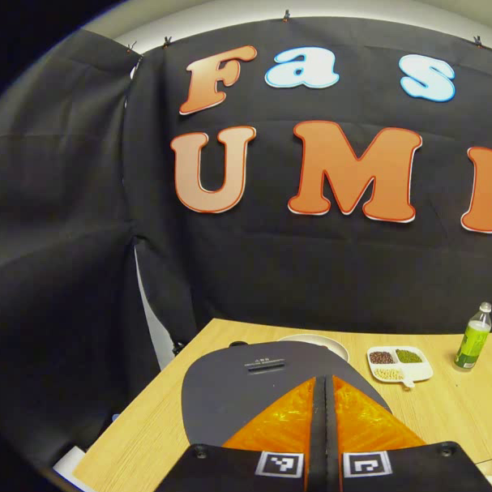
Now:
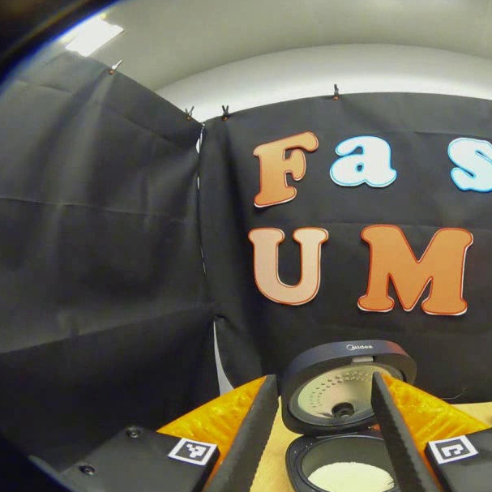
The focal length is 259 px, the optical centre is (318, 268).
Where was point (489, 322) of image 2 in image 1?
[441, 235]
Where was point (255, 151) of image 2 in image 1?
[189, 66]
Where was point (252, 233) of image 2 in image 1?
[174, 141]
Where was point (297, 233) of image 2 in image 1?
[222, 134]
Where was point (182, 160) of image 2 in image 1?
[113, 85]
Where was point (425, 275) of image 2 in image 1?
[366, 175]
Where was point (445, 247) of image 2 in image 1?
[390, 147]
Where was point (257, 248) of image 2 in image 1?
[179, 156]
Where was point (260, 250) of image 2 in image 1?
[182, 157]
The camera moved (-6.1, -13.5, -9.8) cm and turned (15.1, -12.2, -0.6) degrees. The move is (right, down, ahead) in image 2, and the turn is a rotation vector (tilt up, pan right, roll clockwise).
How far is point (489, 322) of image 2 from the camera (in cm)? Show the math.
Match in image 1: (441, 235)
Lens distortion: too large to triangulate
Depth by eye ≈ 73.5 cm
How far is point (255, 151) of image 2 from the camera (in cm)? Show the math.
Match in image 1: (189, 66)
Lens distortion: too large to triangulate
Depth by eye ≈ 100.0 cm
